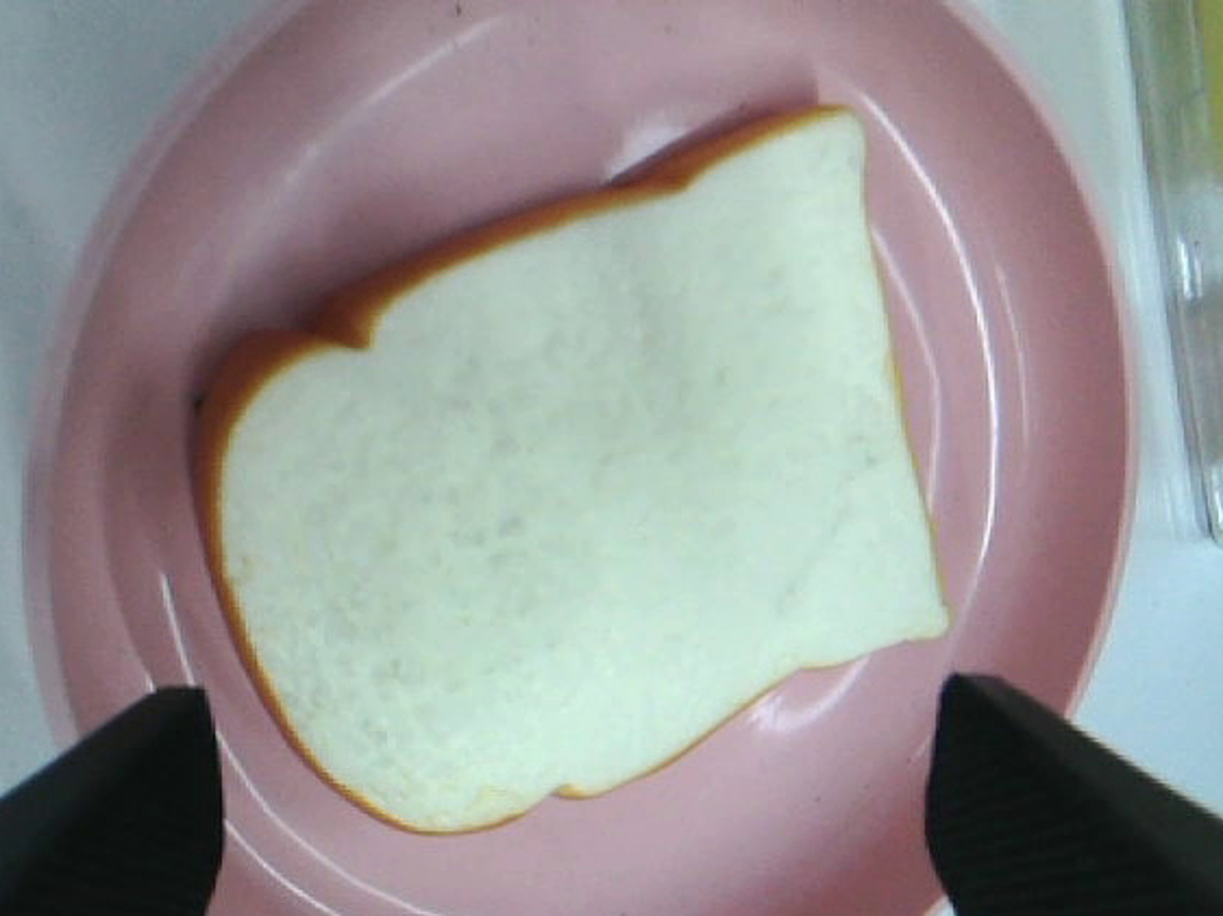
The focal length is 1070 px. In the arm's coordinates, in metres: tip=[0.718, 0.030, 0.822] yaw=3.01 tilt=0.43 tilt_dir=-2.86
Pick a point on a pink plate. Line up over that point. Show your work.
Pink plate: at (695, 904)
Spot straight below the gripper: (414, 594)
Gap right in the picture: about 0.067 m
Gap up in the picture: about -0.082 m
Picture right, in the arm's axes = (cos(yaw), sin(yaw)) = (cos(3.01), sin(3.01)) = (-0.991, 0.131)
Picture up, in the arm's axes = (-sin(yaw), cos(yaw)) = (-0.131, -0.991)
Move = gap right * picture right + gap up * picture up = 0.067 * (-0.991, 0.131) + (-0.082) * (-0.131, -0.991) = (-0.056, 0.090) m
Goal = tip + move = (0.718, 0.030) + (-0.056, 0.090) = (0.662, 0.120) m
Length of the move = sqrt((-0.056)^2 + 0.090^2) = 0.106 m
Lined up before the move (within 0.02 m)? 0.106 >= 0.02, so no
